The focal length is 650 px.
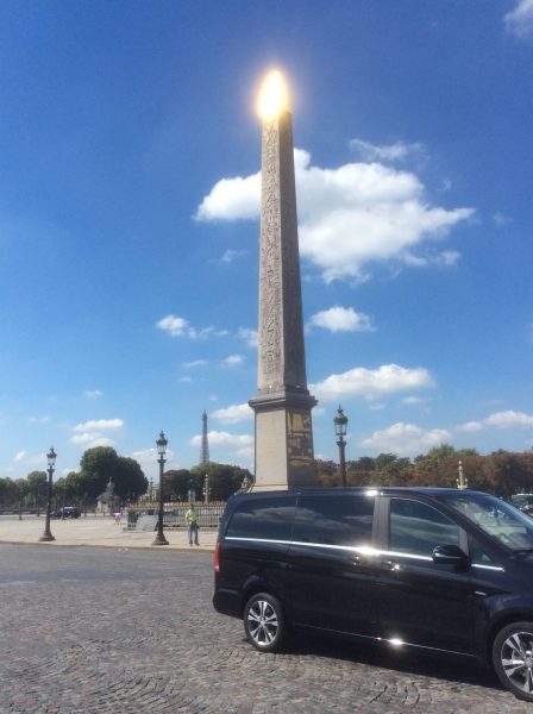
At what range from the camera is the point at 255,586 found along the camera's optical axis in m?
7.75

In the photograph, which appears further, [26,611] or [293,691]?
[26,611]

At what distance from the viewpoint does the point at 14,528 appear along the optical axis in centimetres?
5272

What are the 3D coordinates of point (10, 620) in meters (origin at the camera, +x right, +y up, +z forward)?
(-3.95, -4.06, 9.98)

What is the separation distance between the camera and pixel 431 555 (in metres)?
6.23

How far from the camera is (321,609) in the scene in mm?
6957

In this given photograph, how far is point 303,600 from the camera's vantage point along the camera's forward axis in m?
7.15

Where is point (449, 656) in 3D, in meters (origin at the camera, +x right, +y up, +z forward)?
(1.66, -2.72, 5.89)

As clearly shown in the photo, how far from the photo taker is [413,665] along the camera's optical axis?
6.75 meters

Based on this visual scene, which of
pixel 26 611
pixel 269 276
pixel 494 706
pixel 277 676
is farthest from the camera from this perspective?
pixel 269 276

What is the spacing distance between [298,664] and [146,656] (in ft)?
5.92

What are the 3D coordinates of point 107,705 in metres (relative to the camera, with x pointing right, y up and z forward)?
(-1.38, -3.03, 5.65)

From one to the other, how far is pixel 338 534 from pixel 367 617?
899 millimetres

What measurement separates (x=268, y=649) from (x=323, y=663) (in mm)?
811

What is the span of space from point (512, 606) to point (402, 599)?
1.10m

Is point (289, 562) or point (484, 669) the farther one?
point (289, 562)

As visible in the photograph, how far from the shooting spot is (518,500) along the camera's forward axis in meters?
48.4

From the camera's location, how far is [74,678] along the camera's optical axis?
655cm

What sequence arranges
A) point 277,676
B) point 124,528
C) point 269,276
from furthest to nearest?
point 124,528, point 269,276, point 277,676

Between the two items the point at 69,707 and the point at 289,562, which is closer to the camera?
the point at 69,707

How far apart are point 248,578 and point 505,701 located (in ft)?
10.7

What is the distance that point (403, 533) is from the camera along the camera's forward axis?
6.54m

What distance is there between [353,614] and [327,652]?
1.09 meters
